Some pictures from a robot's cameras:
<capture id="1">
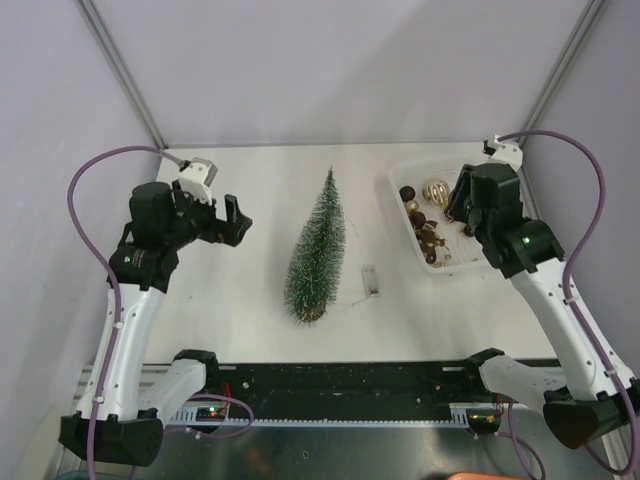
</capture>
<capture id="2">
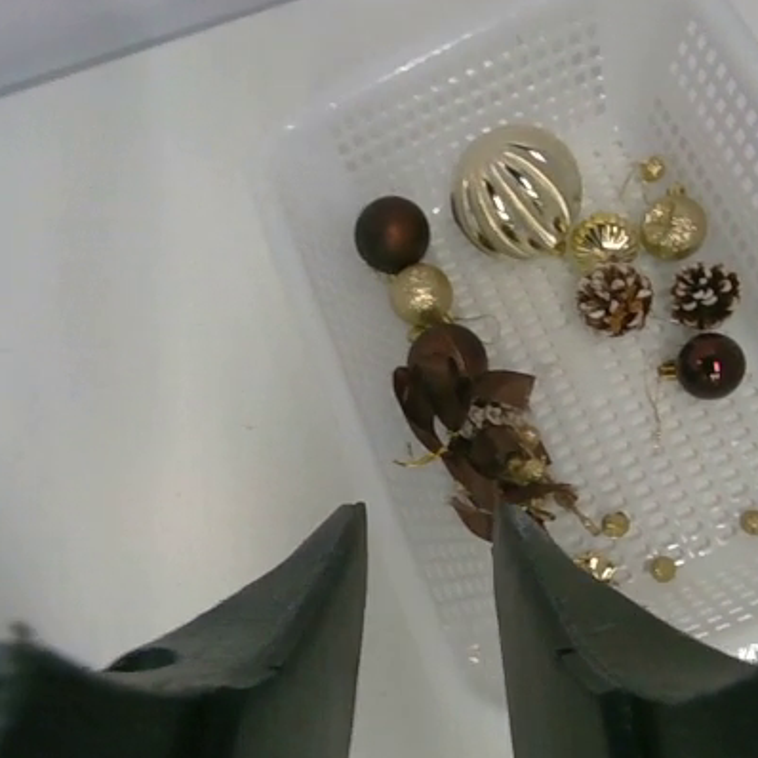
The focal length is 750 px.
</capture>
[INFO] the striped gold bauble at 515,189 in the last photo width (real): 7 cm
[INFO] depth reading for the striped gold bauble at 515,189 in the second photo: 42 cm
